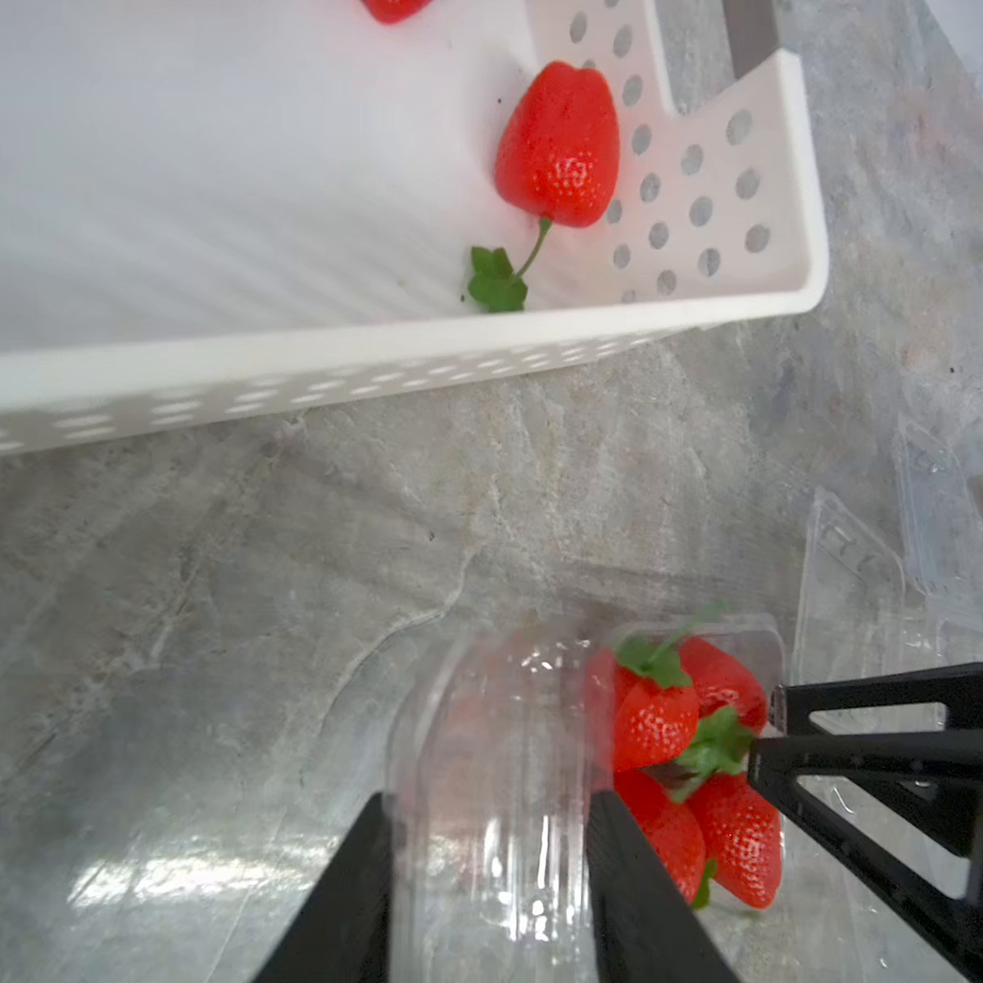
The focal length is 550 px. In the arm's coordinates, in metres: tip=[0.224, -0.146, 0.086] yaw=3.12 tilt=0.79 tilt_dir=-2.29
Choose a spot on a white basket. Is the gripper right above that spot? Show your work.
White basket: pixel (91, 219)
Spot straight below the gripper: (353, 714)
Offset right in the picture ≈ -0.068 m
Offset up in the picture ≈ 0.117 m
Picture right, in the arm's axes = (cos(yaw), sin(yaw)) = (cos(3.12), sin(3.12)) = (-1.000, 0.022)
Picture up, in the arm's axes = (-sin(yaw), cos(yaw)) = (-0.022, -1.000)
Move = offset right × picture right + offset up × picture up = -0.068 × (-1.000, 0.022) + 0.117 × (-0.022, -1.000) = (0.065, -0.118) m
New position = tip + move = (0.224, -0.146) + (0.065, -0.118) = (0.289, -0.264) m
Length of the move = √(0.065² + (-0.118)²) = 0.135 m
Lined up (within 0.02 m)? 0.135 ≥ 0.02, so no
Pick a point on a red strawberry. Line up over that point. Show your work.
Red strawberry: pixel (740, 821)
Spot straight below the gripper: (353, 714)
Offset right in the picture ≈ 0.128 m
Offset up in the picture ≈ -0.044 m
Picture right, in the arm's axes = (cos(yaw), sin(yaw)) = (cos(3.12), sin(3.12)) = (-1.000, 0.022)
Picture up, in the arm's axes = (-sin(yaw), cos(yaw)) = (-0.022, -1.000)
Move = offset right × picture right + offset up × picture up = 0.128 × (-1.000, 0.022) + (-0.044) × (-0.022, -1.000) = (-0.127, 0.047) m
New position = tip + move = (0.224, -0.146) + (-0.127, 0.047) = (0.097, -0.099) m
Length of the move = √((-0.127)² + 0.047²) = 0.135 m
Lined up before moving (within 0.02 m)? 0.135 ≥ 0.02, so no
